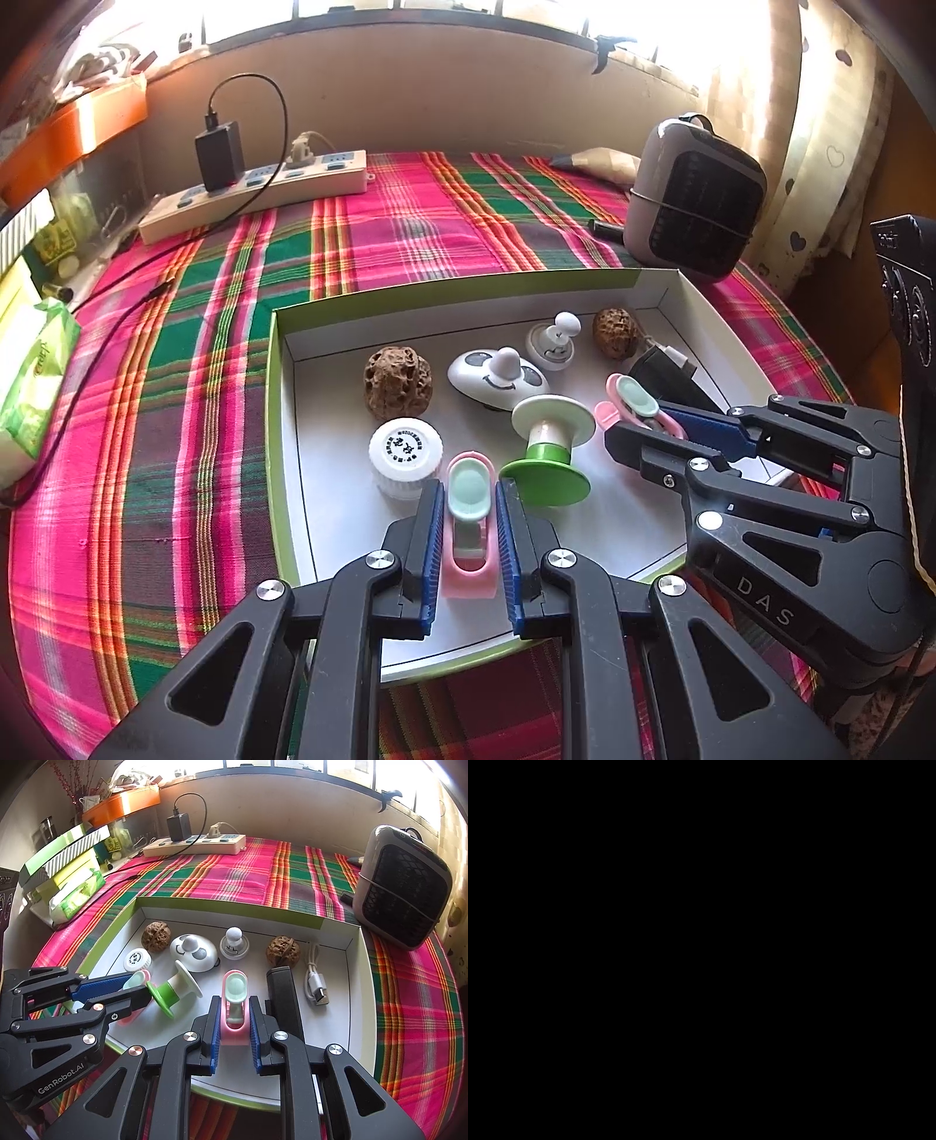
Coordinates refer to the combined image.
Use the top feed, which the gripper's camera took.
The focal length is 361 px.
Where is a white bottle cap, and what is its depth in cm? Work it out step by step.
Location: (405, 449)
Edges: (393, 499), (413, 418)
Span in the image = √((413 − 393)² + (499 − 418)²) = 83 px
Actual span ≈ 3.1 cm
Distance = focal length × actual span / span in the image = 361 × 3.1 / 83 = 13.5 cm
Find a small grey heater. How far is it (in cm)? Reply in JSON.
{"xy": [694, 200], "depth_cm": 20.2}
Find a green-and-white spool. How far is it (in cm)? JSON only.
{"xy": [548, 451], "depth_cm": 12.4}
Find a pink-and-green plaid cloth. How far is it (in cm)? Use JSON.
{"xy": [176, 410], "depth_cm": 14.2}
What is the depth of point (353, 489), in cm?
13.2
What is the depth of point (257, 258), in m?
0.22
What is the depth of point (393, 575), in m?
0.07
